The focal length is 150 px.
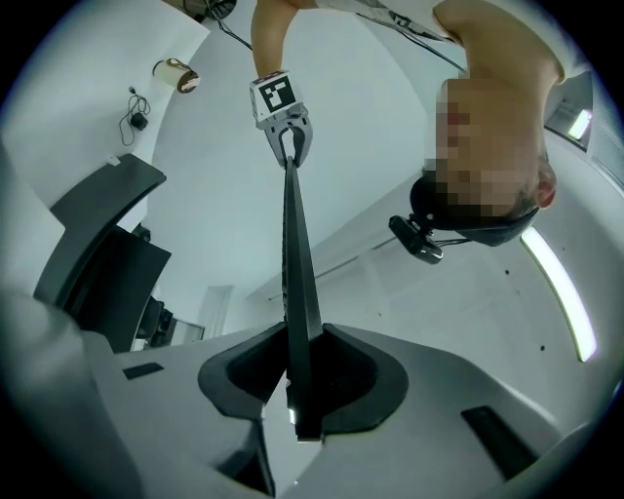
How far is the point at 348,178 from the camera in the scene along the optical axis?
1354 millimetres

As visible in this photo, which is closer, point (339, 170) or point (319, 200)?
point (339, 170)

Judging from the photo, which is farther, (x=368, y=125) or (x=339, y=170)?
(x=339, y=170)

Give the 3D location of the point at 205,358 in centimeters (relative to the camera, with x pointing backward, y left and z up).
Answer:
(-5.0, 4.8, -5.0)

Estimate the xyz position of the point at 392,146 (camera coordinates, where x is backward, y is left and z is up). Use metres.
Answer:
(-1.092, -0.763, 0.950)

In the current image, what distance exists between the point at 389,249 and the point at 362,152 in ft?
5.335

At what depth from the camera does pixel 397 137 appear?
1.024 m

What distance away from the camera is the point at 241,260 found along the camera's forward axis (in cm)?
222.9

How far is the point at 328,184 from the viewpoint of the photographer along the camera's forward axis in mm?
1393

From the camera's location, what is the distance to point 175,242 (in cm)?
175.9

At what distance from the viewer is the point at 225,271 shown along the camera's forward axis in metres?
2.419

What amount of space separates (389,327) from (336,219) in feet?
5.568

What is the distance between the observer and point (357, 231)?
6.368 feet

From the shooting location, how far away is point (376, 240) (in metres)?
2.116

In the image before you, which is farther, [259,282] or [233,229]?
[259,282]

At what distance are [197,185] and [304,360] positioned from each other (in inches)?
69.92

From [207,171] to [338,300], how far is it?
8.869ft

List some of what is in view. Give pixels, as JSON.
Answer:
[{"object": "keyboard", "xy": [295, 252]}]
